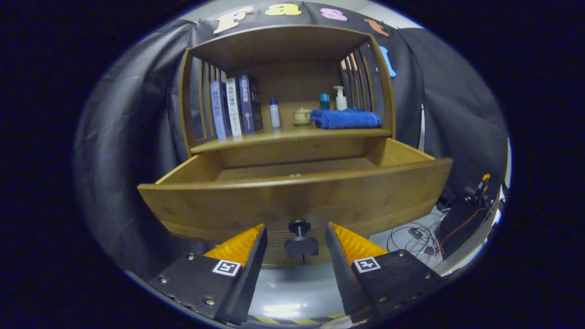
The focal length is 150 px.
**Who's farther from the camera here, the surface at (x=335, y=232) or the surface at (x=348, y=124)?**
Between the surface at (x=335, y=232) and the surface at (x=348, y=124), the one lying at greater depth is the surface at (x=348, y=124).

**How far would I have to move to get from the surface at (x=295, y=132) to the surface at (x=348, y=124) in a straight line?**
Going straight from the surface at (x=295, y=132) to the surface at (x=348, y=124) covers 13.9 centimetres.

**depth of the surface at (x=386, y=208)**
From where the picture was taken, the surface at (x=386, y=208) is about 17.1 centimetres away.

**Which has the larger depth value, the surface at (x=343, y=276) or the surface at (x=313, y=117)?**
Of the two, the surface at (x=343, y=276) and the surface at (x=313, y=117), the farther is the surface at (x=313, y=117).

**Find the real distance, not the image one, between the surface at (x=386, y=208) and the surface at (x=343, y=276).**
The estimated distance from the surface at (x=343, y=276) to the surface at (x=386, y=208) is 14.5 centimetres.

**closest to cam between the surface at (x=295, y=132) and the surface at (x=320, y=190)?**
The nearer to the camera, of the surface at (x=295, y=132) and the surface at (x=320, y=190), is the surface at (x=320, y=190).

